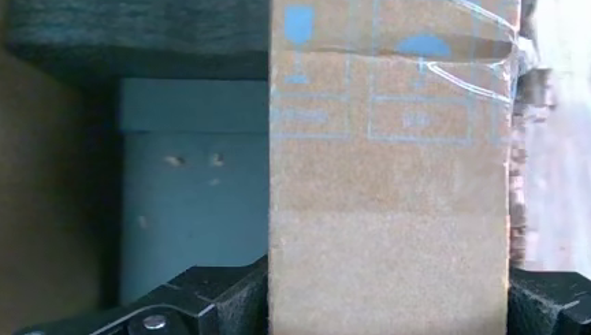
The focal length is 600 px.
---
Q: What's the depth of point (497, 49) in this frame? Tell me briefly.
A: Close to 12.3cm.
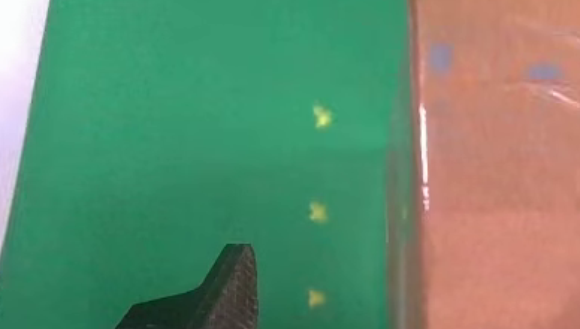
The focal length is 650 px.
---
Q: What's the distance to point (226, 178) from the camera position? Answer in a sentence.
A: The camera is 29.0cm from point (226, 178).
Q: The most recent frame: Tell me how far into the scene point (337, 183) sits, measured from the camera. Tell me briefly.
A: Estimated at 28.1cm.
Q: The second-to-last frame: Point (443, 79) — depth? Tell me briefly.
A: Depth: 12.4cm.
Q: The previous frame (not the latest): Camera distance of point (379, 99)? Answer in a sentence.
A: The camera is 12.4cm from point (379, 99).
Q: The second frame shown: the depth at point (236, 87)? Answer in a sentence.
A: Point (236, 87) sits about 29.8cm away.
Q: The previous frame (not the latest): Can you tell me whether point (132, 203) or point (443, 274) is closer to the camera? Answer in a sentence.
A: Point (443, 274) is in front.
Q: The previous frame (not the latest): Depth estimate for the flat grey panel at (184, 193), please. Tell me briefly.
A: Close to 47.2cm.
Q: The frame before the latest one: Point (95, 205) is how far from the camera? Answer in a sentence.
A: The camera is 52.3cm from point (95, 205).
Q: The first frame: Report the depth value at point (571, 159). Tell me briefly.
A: Somewhere near 98.0cm.
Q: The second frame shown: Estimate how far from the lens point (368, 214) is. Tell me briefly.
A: Around 27.5cm.
